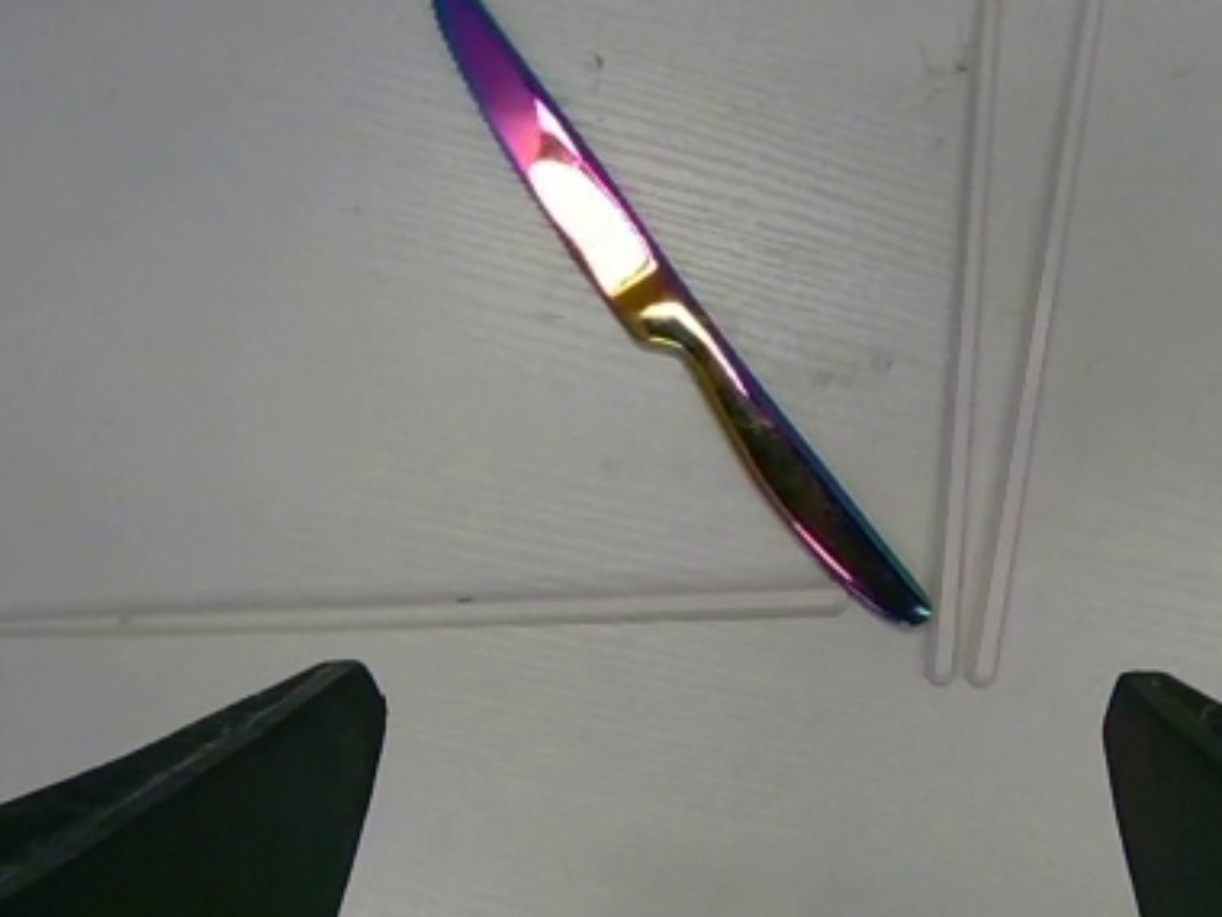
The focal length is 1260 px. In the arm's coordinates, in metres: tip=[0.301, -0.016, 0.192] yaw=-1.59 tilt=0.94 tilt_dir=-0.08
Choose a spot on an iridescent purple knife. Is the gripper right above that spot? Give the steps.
Iridescent purple knife: at (590, 210)
Going straight down, the gripper lands at: (709, 652)
Offset right in the image ≈ -0.031 m
Offset up in the image ≈ 0.113 m
Image right, in the arm's axes = (cos(yaw), sin(yaw)) = (cos(-1.59), sin(-1.59)) = (-0.019, -1.000)
Image up, in the arm's axes = (-sin(yaw), cos(yaw)) = (1.000, -0.019)
Move = offset right × image right + offset up × image up = -0.031 × (-0.019, -1.000) + 0.113 × (1.000, -0.019) = (0.114, 0.029) m
Target = tip + move = (0.301, -0.016) + (0.114, 0.029) = (0.415, 0.013) m
Length of the move = √(0.114² + 0.029²) = 0.118 m
Lined up (within 0.02 m)? 0.118 ≥ 0.02, so no
